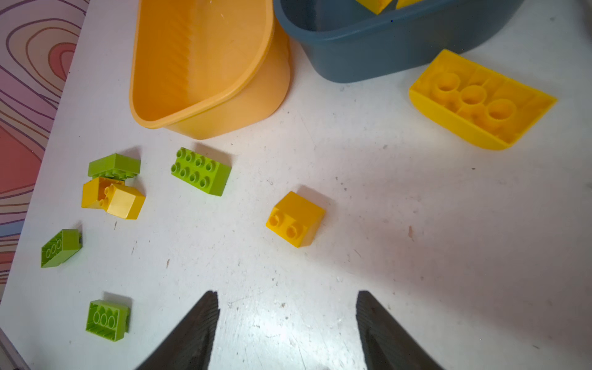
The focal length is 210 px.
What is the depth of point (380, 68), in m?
0.155
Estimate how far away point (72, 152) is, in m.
0.391
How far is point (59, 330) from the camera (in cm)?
30.9
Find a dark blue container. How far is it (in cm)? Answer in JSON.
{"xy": [358, 45], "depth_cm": 12.8}
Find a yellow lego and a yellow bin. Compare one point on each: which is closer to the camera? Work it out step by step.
Yellow lego: at (297, 216), depth ~ 15.4 cm
Yellow bin: at (210, 70), depth ~ 26.0 cm
Comparison: 15.4 < 26.0
Closer: yellow lego
